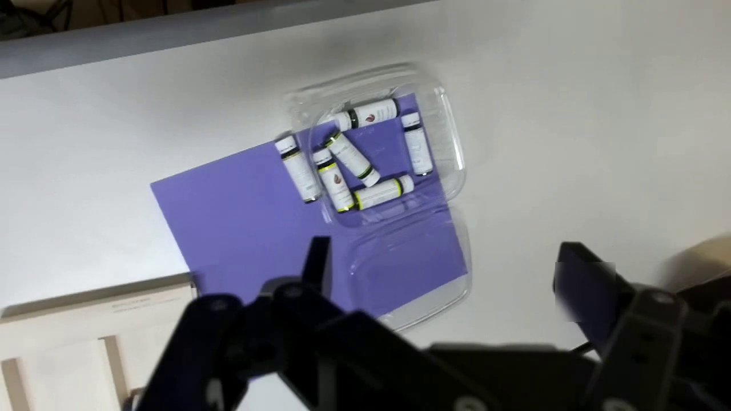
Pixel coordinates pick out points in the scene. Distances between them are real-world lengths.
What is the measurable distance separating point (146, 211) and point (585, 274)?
1.444 feet

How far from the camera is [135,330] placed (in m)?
0.459

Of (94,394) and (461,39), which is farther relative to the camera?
(461,39)

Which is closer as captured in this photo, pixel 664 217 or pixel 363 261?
pixel 363 261

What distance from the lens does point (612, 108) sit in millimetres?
651

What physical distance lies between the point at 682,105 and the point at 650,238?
0.748 feet

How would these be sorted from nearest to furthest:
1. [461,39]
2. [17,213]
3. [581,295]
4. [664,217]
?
[581,295], [17,213], [461,39], [664,217]

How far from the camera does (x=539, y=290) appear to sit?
0.645 m

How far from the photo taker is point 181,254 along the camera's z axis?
18.40 inches

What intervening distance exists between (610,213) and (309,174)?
1.649ft

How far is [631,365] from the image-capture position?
0.083 meters

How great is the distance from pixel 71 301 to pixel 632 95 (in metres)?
0.809

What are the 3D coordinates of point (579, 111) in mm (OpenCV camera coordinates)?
(318, -146, 629)

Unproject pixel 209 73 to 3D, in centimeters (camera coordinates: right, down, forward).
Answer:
(-17.2, -14.7, 45.6)

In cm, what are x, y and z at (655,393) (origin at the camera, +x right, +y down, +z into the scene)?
(5.0, 3.2, 7.3)

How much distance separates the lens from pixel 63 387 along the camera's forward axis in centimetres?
43.9

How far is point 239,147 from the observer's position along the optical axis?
474 mm

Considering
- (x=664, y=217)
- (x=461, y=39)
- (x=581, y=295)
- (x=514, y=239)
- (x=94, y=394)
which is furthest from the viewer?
(x=664, y=217)

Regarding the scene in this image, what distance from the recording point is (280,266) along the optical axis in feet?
1.647

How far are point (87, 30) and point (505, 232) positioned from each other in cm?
55.8

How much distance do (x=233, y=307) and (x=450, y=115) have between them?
1.622 feet

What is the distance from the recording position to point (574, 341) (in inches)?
26.93

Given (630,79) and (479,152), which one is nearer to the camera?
(479,152)
